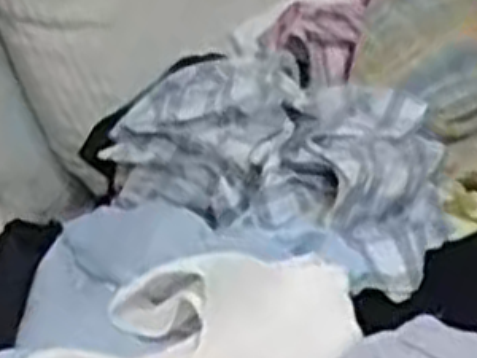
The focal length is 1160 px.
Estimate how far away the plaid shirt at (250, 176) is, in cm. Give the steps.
Endpoints: (117, 120), (445, 238)
Real span ≈ 32.7 cm
Span in pixels = √((445 − 117)² + (238 − 120)²) = 349 px
Distance = focal length × real span / span in pixels = 1160 × 32.7 / 349 = 108.7 cm
